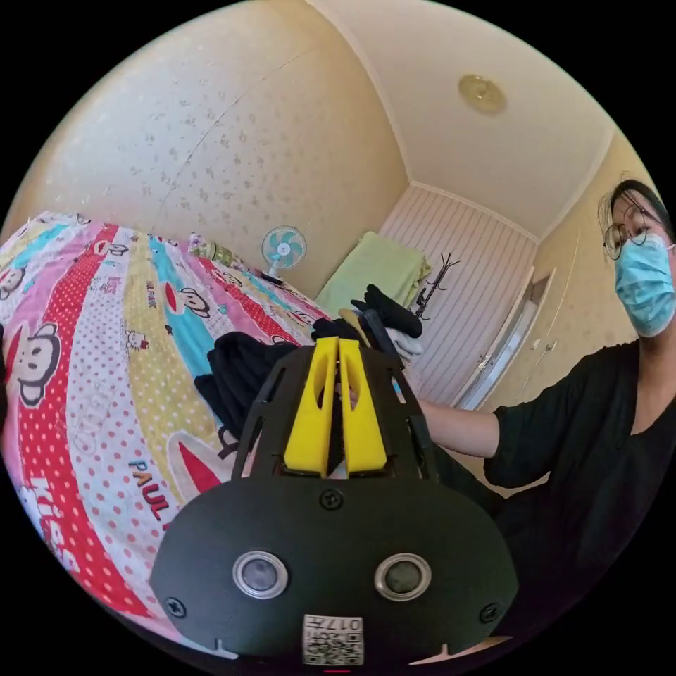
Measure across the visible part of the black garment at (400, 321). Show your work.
Real size ≈ 29.4 cm
Edge pixels: (364, 295), (420, 336)
Size in the image = √((420 - 364)² + (336 - 295)²) = 69 px
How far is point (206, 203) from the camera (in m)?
0.90
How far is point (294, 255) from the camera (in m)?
1.39
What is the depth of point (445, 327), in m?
2.02
